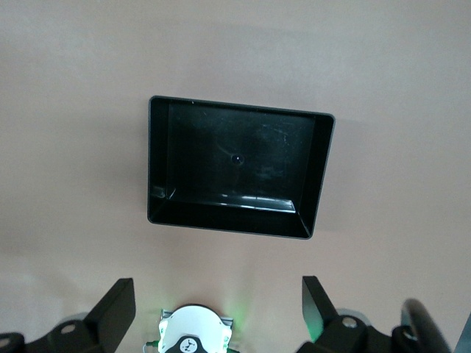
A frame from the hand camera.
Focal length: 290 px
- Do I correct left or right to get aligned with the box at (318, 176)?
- Easy: right.
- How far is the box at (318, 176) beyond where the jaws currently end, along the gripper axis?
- 37.7 centimetres or so.
